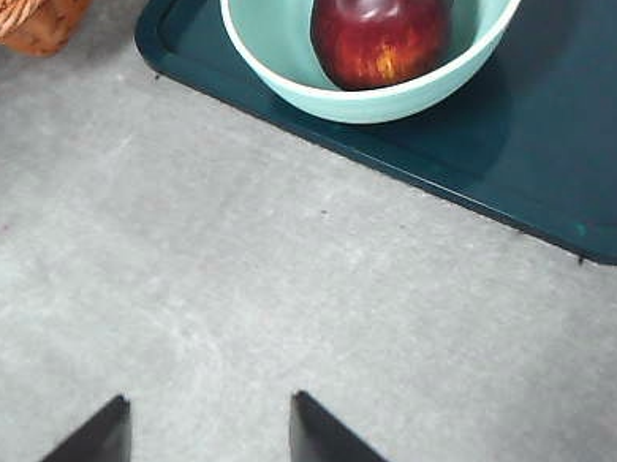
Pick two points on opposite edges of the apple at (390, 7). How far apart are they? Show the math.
True size: about 5.4 cm
Edge pixels: (312, 7), (450, 7)
Apparent size = 450 - 312 = 138 px
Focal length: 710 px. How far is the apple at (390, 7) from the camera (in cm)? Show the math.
Depth = focal length * true size / apparent size = 710 * 5.4 / 138 = 27.8 cm
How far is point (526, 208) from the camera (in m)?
0.287
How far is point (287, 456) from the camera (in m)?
0.284
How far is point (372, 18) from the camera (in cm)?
27.9
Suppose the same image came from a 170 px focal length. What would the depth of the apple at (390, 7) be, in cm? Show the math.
Depth = focal length * true size / apparent size = 170 * 5.4 / 138 = 6.7 cm
